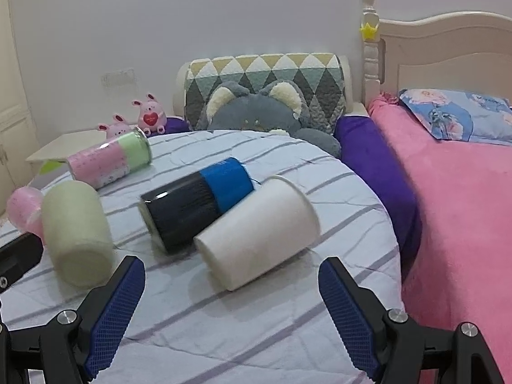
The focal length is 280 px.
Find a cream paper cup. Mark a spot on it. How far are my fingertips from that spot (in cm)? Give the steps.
Where the fingertips would meet: at (232, 266), depth ≈ 12.9 cm
Cream paper cup: at (274, 222), depth ≈ 21.1 cm
Ahead = object depth - fingertip depth = 21.1 - 12.9 = 8.2 cm
Right of the fingertips ≈ 3.3 cm
Down from the fingertips ≈ -1.1 cm
Total distance = √(ahead² + right² + down²) = √(8.2² + 3.3² + (-1.1)²) = 8.9 cm
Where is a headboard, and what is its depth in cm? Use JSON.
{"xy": [450, 51], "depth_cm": 83.2}
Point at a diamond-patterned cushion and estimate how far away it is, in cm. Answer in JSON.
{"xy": [317, 73], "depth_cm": 98.9}
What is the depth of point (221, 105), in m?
1.017
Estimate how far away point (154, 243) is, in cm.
28.9
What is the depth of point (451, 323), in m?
0.312
